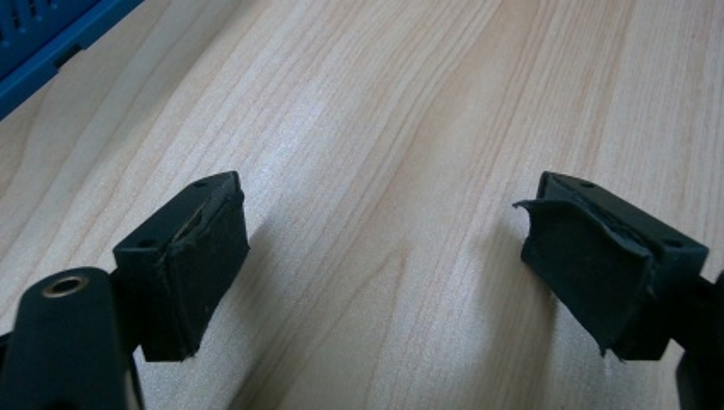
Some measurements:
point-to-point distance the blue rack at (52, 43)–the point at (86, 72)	1.4 centimetres
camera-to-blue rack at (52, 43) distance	12.3 centimetres
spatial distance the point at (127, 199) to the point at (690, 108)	18.1 centimetres
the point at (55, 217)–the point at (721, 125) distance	20.6 centimetres
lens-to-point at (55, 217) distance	10.3 centimetres
